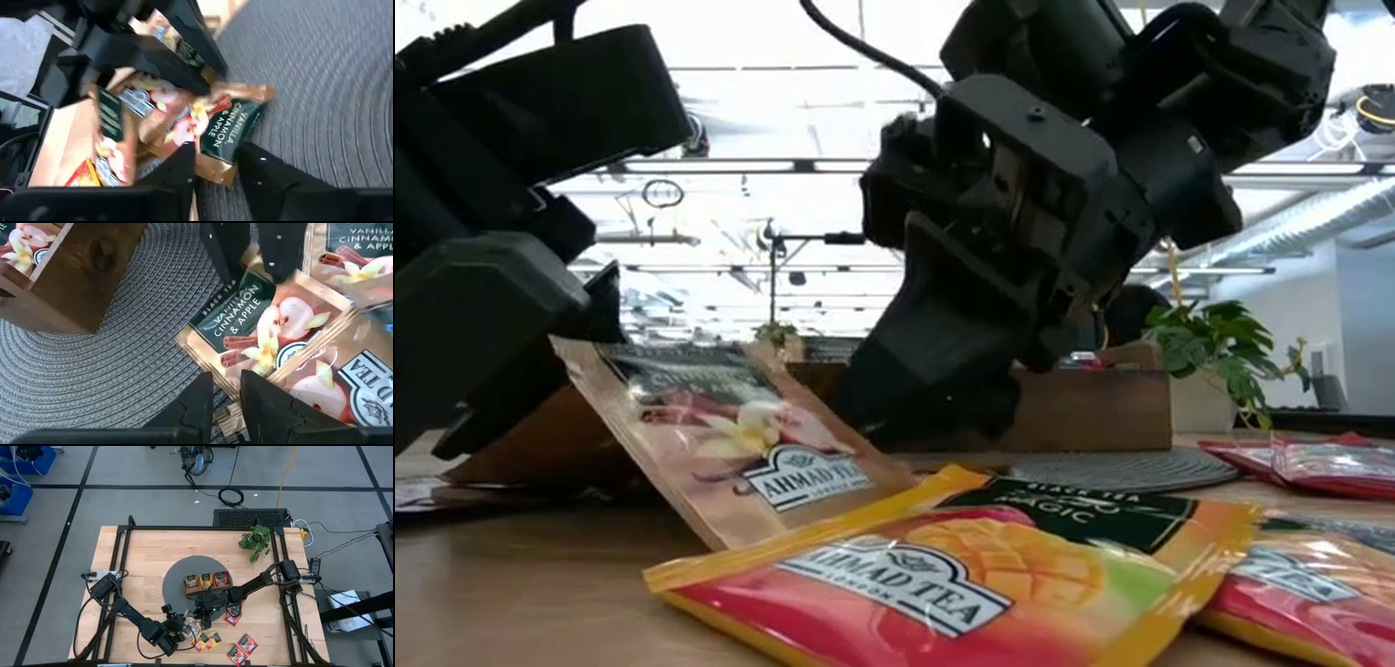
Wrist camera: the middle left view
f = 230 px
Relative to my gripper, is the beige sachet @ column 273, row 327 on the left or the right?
Relative to my fingers, the beige sachet @ column 273, row 327 is on my right.
